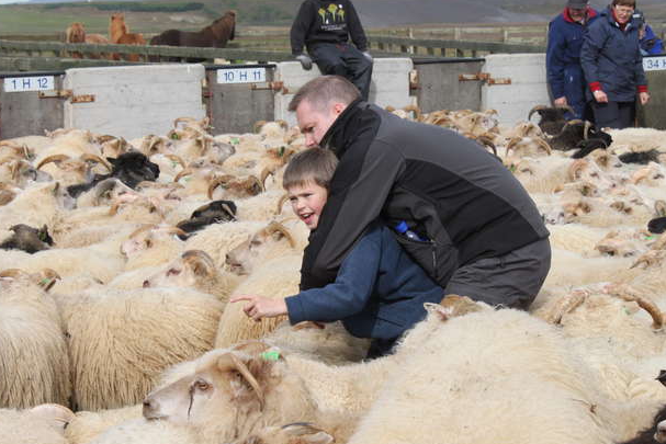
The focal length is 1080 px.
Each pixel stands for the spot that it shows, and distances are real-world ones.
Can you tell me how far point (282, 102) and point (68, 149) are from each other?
4089 mm

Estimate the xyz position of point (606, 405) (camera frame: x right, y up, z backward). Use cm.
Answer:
(103, -69, -408)

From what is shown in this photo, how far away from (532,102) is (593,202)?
770 centimetres

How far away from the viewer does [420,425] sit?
358 centimetres

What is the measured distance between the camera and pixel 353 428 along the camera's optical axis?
13.1 feet

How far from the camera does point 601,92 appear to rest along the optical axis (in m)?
13.4

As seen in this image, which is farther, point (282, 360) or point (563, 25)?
point (563, 25)

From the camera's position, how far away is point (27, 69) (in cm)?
1971

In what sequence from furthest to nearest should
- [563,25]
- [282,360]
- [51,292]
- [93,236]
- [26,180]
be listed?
[563,25] → [26,180] → [93,236] → [51,292] → [282,360]

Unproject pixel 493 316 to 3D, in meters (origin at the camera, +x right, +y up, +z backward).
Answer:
(0.63, -0.37, -4.26)

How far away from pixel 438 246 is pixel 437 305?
0.55 metres

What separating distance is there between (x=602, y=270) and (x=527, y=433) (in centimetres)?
338

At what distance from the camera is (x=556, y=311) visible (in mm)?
5431

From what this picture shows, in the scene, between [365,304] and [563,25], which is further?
[563,25]

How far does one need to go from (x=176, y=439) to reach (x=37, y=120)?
10.8 metres

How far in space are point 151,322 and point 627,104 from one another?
944 centimetres

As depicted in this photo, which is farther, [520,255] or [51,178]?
[51,178]

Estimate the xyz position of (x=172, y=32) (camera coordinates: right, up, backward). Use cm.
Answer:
(-431, 511, -2931)

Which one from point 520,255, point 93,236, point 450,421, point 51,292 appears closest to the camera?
point 450,421

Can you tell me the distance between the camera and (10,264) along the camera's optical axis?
7467 mm

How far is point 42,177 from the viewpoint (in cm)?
1042

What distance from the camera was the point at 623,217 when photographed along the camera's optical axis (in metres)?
8.61

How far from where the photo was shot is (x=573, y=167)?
995 cm
